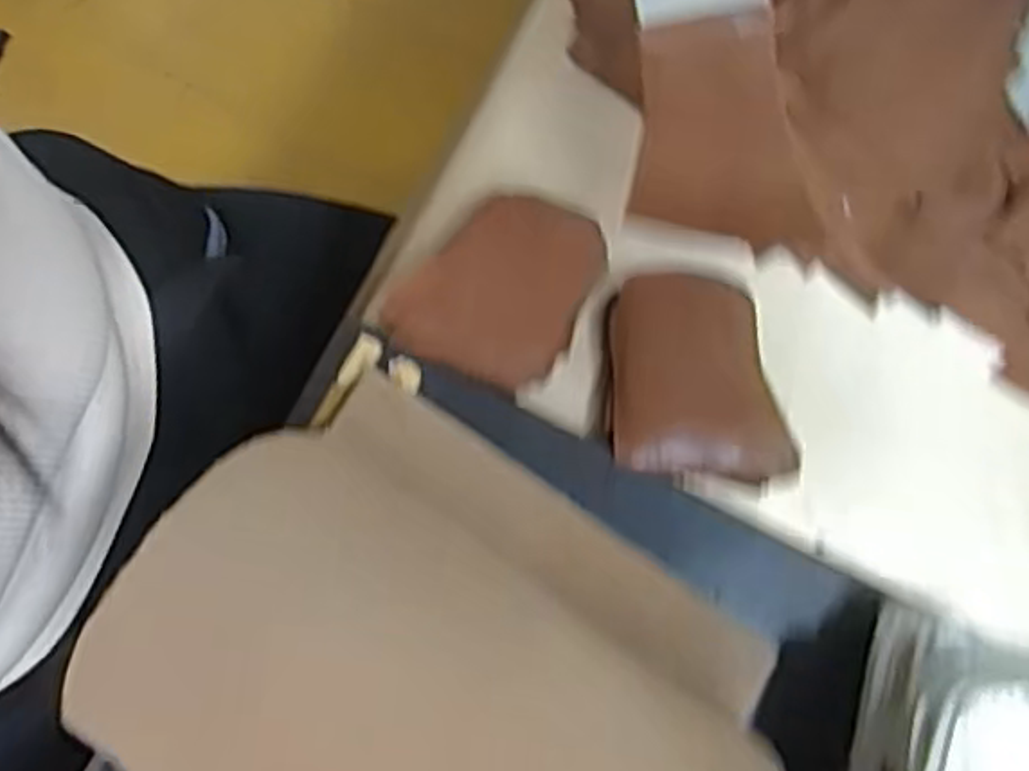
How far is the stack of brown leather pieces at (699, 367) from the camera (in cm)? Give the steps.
Edge pixels: (699, 274), (699, 483)
Real size: about 8.7 cm
Apparent size = 483 - 274 = 209 px
Focal length: about 1010 px
Depth = focal length * real size / apparent size = 1010 * 8.7 / 209 = 42.0 cm
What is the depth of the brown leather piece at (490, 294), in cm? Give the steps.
Edge pixels: (536, 196), (452, 372)
Real size: about 8.1 cm
Apparent size = sqrt((536 - 452)^2 + (372 - 196)^2) = 195 px
Depth = focal length * real size / apparent size = 1010 * 8.1 / 195 = 42.0 cm
